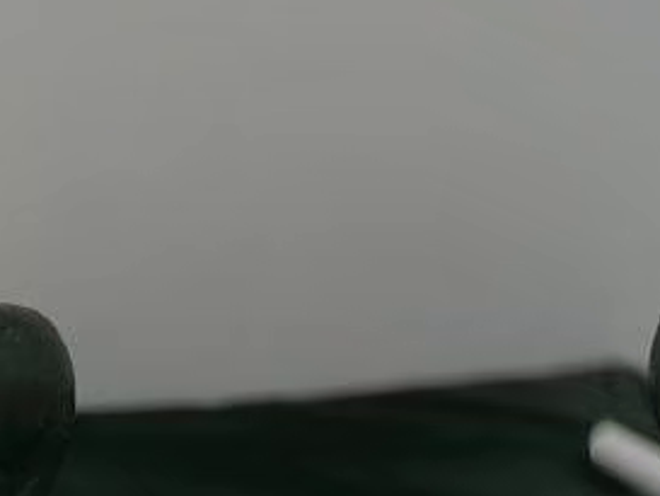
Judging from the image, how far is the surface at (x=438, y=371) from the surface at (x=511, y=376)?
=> 6.6 centimeters
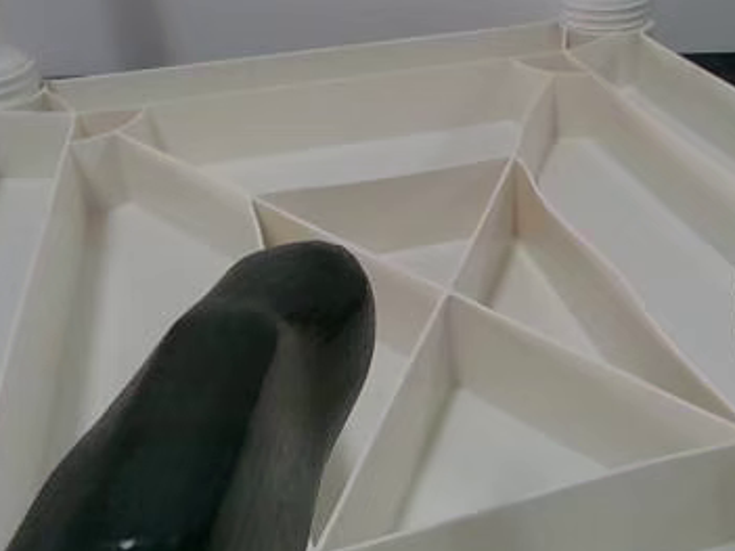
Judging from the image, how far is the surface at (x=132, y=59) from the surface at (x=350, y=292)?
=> 48.0 centimeters
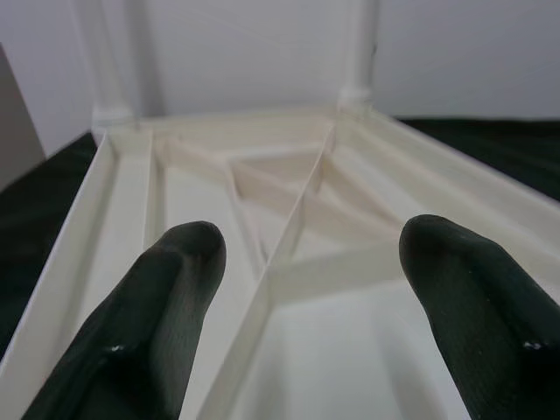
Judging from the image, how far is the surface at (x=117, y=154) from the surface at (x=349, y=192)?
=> 27.2 centimeters
